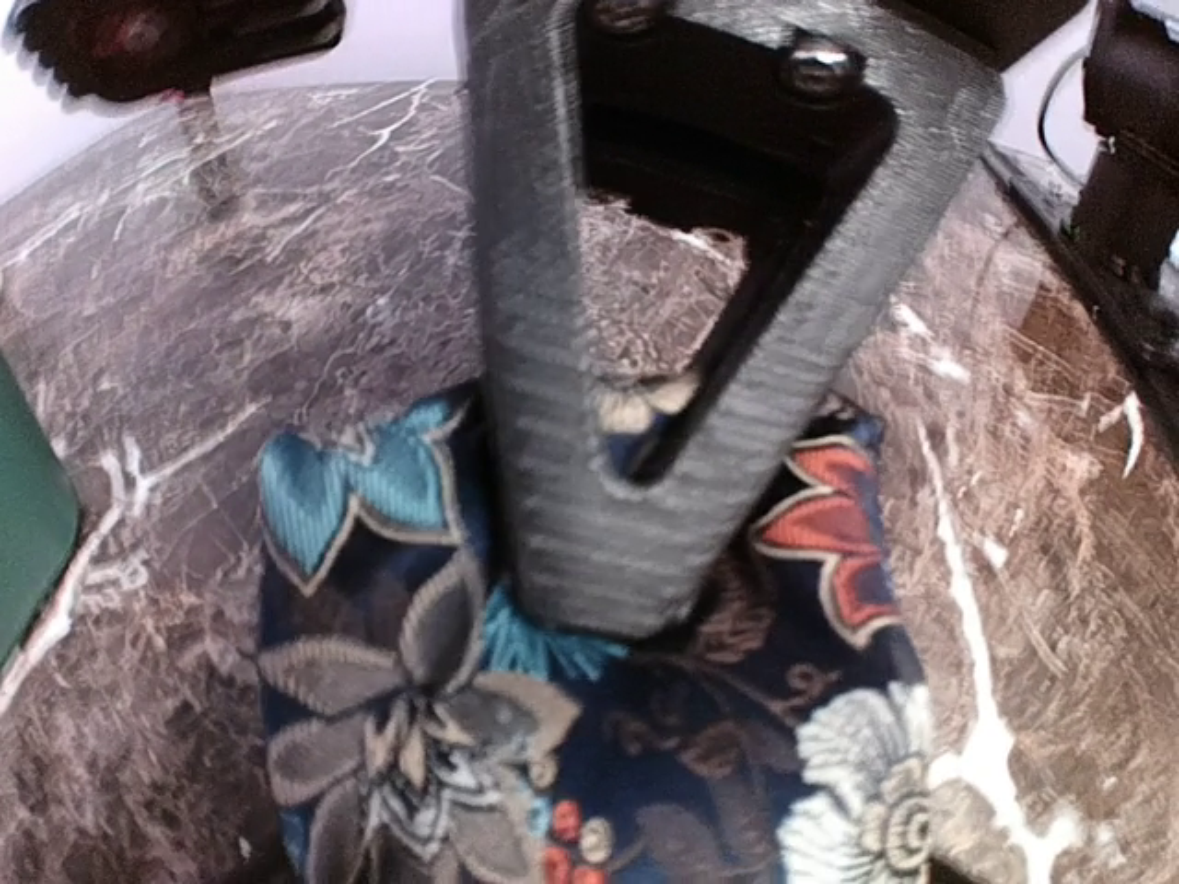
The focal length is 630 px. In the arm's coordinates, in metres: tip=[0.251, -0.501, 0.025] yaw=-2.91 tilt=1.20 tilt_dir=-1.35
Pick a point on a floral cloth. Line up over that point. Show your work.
Floral cloth: at (455, 741)
Spot straight below the gripper: (589, 779)
Gap right in the image ≈ -0.013 m
Gap up in the image ≈ -0.010 m (measured parallel to the ground, though from here the point appears above the landing spot)
Image right, in the arm's axes = (cos(yaw), sin(yaw)) = (cos(-2.91), sin(-2.91)) = (-0.973, -0.230)
Image up, in the arm's axes = (-sin(yaw), cos(yaw)) = (0.230, -0.973)
Move = gap right × image right + gap up × image up = -0.013 × (-0.973, -0.230) + (-0.010) × (0.230, -0.973) = (0.010, 0.013) m
Target = tip + move = (0.251, -0.501) + (0.010, 0.013) = (0.261, -0.488) m
Distance to move = √(0.010² + 0.013²) = 0.016 m
Lined up before the move (within 0.02 m)? 0.016 < 0.02, so yes
